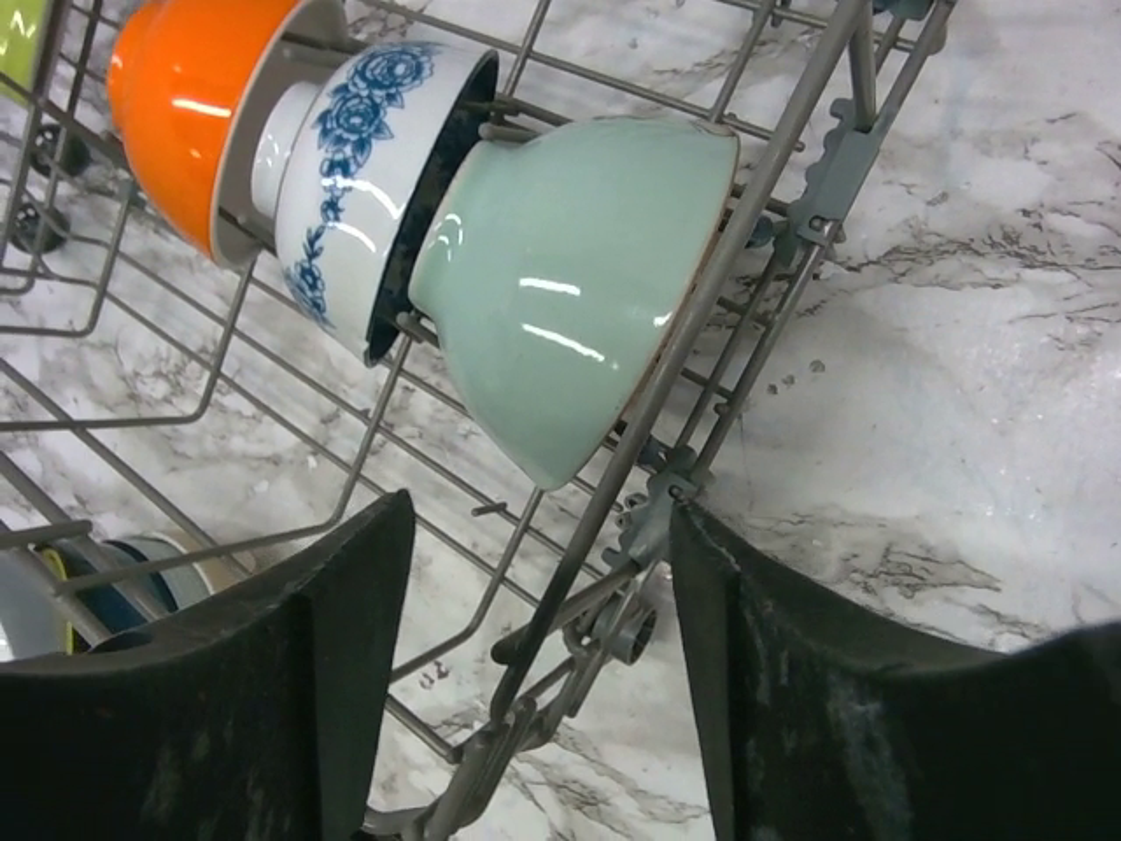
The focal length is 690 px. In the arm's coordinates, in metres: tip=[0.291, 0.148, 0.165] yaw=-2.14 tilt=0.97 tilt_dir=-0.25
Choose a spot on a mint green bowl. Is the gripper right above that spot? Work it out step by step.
Mint green bowl: at (566, 246)
Spot straight below the gripper: (649, 492)
Gap right in the image ≈ 0.000 m
Gap up in the image ≈ 0.063 m
Image right, in the arm's axes = (cos(yaw), sin(yaw)) = (cos(-2.14), sin(-2.14)) = (-0.539, -0.842)
Image up, in the arm's axes = (-sin(yaw), cos(yaw)) = (0.842, -0.539)
Move = gap right × image right + gap up × image up = 0.000 × (-0.539, -0.842) + 0.063 × (0.842, -0.539) = (0.053, -0.034) m
New position = tip + move = (0.291, 0.148) + (0.053, -0.034) = (0.344, 0.114) m
Distance to move = √(0.053² + (-0.034)²) = 0.063 m
Lined up (within 0.02 m)? 0.063 ≥ 0.02, so no
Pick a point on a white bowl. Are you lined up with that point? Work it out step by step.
White bowl: at (359, 153)
Spot straight below the gripper: (649, 492)
Gap right in the image ≈ -0.064 m
Gap up in the image ≈ 0.099 m
Image right, in the arm's axes = (cos(yaw), sin(yaw)) = (cos(-2.14), sin(-2.14)) = (-0.539, -0.842)
Image up, in the arm's axes = (-sin(yaw), cos(yaw)) = (0.842, -0.539)
Move = gap right × image right + gap up × image up = -0.064 × (-0.539, -0.842) + 0.099 × (0.842, -0.539) = (0.118, 0.001) m
New position = tip + move = (0.291, 0.148) + (0.118, 0.001) = (0.409, 0.149) m
Distance to move = √(0.118² + 0.001²) = 0.118 m
Lined up (within 0.02 m)? 0.118 ≥ 0.02, so no
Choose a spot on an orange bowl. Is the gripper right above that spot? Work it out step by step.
Orange bowl: at (188, 62)
Spot straight below the gripper: (649, 492)
Gap right in the image ≈ -0.141 m
Gap up in the image ≈ 0.146 m
Image right, in the arm's axes = (cos(yaw), sin(yaw)) = (cos(-2.14), sin(-2.14)) = (-0.539, -0.842)
Image up, in the arm's axes = (-sin(yaw), cos(yaw)) = (0.842, -0.539)
Move = gap right × image right + gap up × image up = -0.141 × (-0.539, -0.842) + 0.146 × (0.842, -0.539) = (0.199, 0.040) m
New position = tip + move = (0.291, 0.148) + (0.199, 0.040) = (0.490, 0.188) m
Distance to move = √(0.199² + 0.040²) = 0.203 m
Lined up (within 0.02 m)? 0.203 ≥ 0.02, so no
